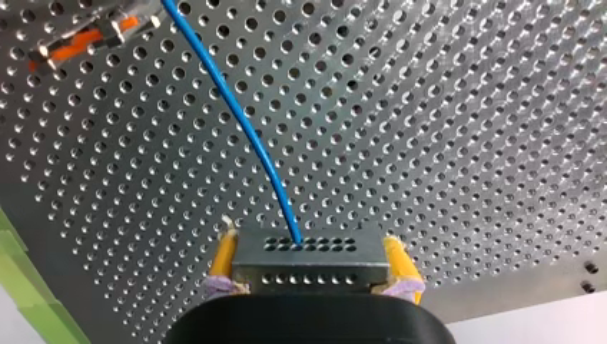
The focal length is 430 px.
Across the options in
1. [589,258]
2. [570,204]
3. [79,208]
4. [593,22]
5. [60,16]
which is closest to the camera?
[60,16]

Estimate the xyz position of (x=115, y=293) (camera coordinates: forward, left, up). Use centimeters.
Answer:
(42.2, 18.5, -10.6)

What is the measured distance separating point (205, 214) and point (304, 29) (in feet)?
0.583

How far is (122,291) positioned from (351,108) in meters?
0.284

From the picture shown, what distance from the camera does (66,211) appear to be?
36.7cm

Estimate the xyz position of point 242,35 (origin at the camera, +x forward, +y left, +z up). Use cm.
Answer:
(29.9, 4.3, 10.3)

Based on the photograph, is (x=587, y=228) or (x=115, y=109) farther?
(x=587, y=228)

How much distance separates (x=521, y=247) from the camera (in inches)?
16.71

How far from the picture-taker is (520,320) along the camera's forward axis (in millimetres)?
489

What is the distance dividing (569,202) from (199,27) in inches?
13.96

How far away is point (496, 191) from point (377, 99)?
149mm

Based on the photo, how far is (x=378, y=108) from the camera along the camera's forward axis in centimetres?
33.5

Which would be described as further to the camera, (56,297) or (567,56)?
(56,297)

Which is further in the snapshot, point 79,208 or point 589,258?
point 589,258

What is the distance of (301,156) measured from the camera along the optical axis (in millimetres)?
358

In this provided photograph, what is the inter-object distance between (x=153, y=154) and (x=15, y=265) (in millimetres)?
184

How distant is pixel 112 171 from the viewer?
0.352 m

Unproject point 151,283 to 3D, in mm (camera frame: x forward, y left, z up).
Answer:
(418, 149, -96)

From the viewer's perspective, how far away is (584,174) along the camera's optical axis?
382 mm

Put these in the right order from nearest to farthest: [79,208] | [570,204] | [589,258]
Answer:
[79,208]
[570,204]
[589,258]

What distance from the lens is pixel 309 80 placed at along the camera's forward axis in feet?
1.059

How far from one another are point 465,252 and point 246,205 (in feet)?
0.731

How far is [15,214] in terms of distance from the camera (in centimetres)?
36.6
